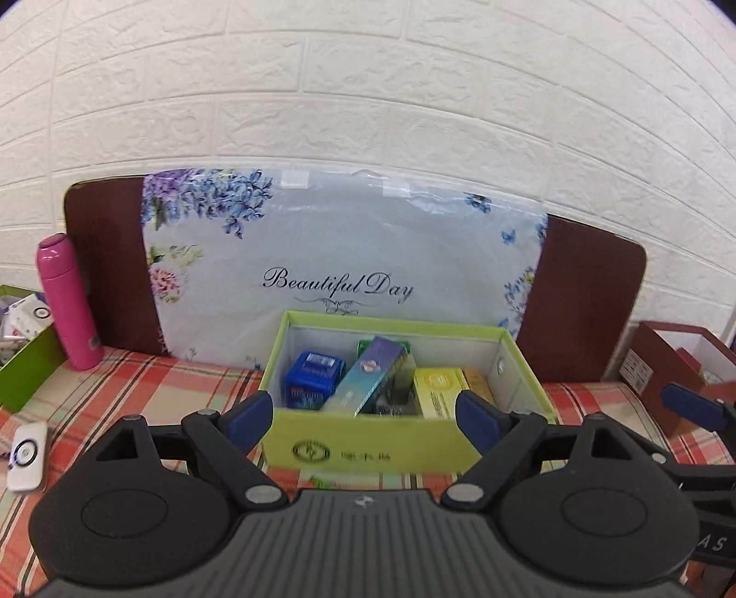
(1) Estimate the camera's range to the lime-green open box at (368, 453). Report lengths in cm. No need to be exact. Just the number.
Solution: 29
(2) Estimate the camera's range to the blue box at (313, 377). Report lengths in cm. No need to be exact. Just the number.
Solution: 35
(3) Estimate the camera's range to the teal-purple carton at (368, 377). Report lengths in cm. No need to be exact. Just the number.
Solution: 35
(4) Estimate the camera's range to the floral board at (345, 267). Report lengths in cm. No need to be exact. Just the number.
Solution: 38
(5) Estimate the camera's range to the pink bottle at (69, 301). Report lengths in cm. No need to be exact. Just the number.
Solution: 33
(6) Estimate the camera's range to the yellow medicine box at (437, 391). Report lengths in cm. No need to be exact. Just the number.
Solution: 37
